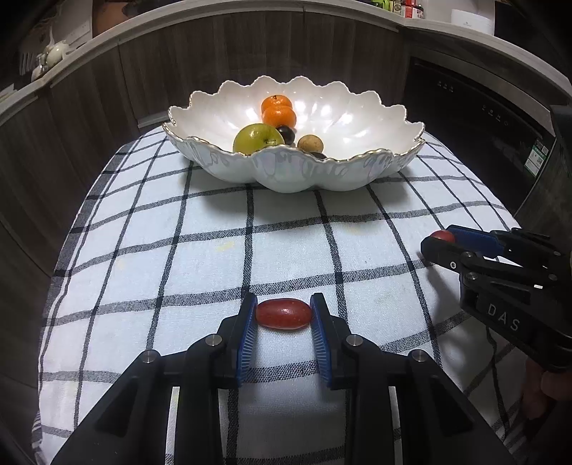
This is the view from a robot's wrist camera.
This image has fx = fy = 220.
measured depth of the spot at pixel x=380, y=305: 0.126 m.
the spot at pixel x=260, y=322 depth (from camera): 0.114 m.
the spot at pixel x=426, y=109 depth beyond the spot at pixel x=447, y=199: 0.331 m.
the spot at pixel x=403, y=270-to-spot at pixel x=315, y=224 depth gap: 0.029 m.
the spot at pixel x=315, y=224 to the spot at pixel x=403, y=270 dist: 0.077 m.
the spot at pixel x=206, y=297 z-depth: 0.131 m.
